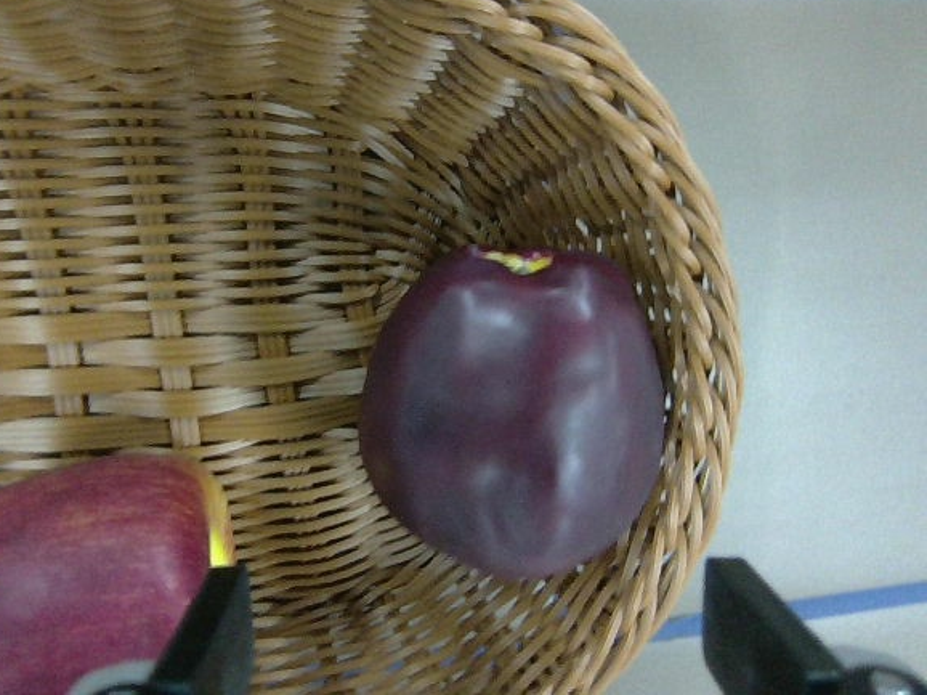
Operator: Relative to the hand, does the basket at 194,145 fall on the left or right?
Robot: left
Operator: Is the red apple at 69,573 on the gripper's right or left side?
Robot: left
Operator: From the wrist camera's point of view, how high or low is the basket relative to the gripper's aim (inches)?
Robot: up by 3.9 inches
